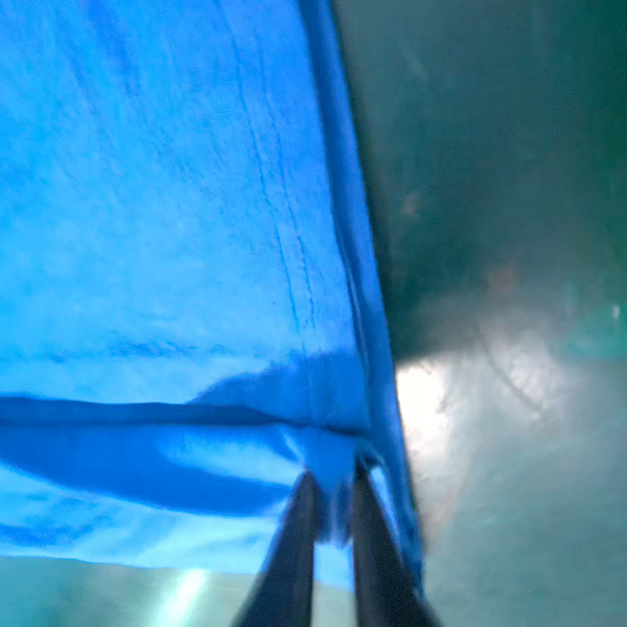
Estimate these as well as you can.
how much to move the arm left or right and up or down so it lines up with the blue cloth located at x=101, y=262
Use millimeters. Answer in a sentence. Shift 69mm left and 47mm up.
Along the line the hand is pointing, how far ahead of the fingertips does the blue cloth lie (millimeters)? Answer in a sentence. It's 41mm.
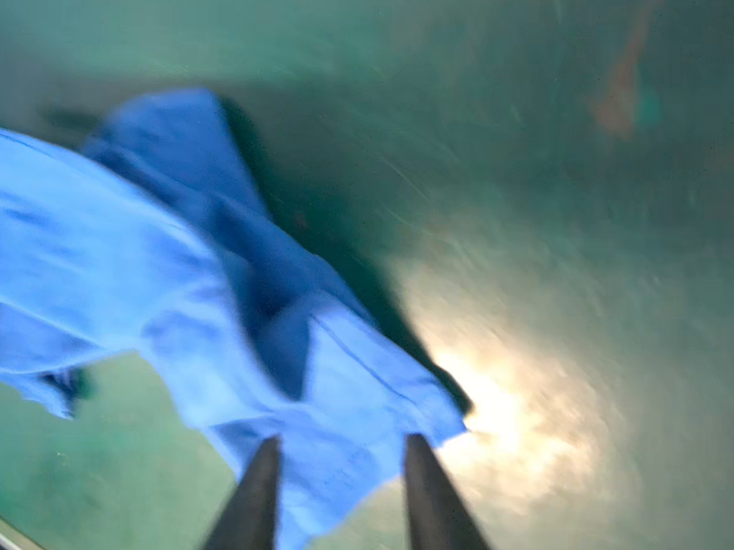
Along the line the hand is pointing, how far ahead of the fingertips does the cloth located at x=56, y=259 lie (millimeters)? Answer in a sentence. It's 125mm.
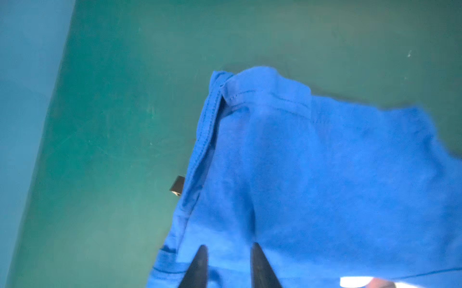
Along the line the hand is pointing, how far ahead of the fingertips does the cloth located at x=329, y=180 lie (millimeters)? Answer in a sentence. It's 43mm.
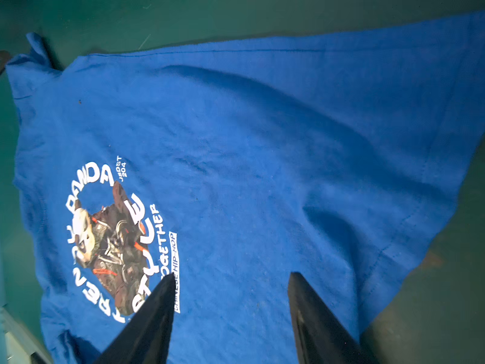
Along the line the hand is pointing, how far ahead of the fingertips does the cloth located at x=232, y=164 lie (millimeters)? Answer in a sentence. It's 103mm.
